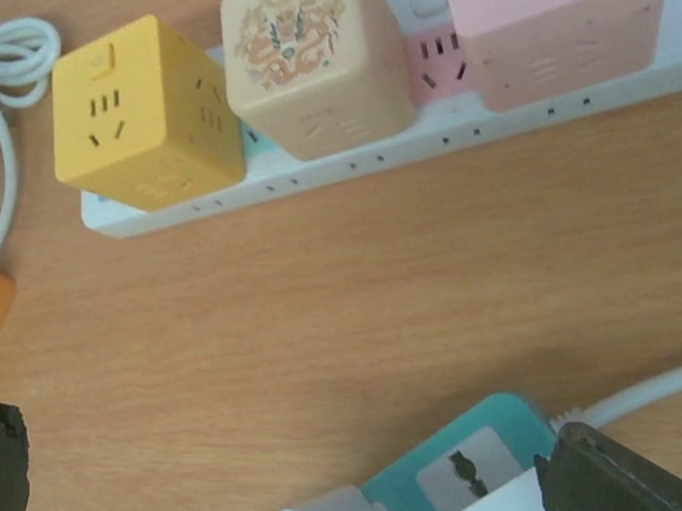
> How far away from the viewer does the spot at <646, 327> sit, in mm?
236 mm
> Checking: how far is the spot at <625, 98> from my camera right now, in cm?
24.5 cm
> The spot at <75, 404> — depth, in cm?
32.6 cm
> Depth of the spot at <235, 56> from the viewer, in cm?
22.0 cm
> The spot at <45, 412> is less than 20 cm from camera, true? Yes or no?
no
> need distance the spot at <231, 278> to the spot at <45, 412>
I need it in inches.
5.4 in
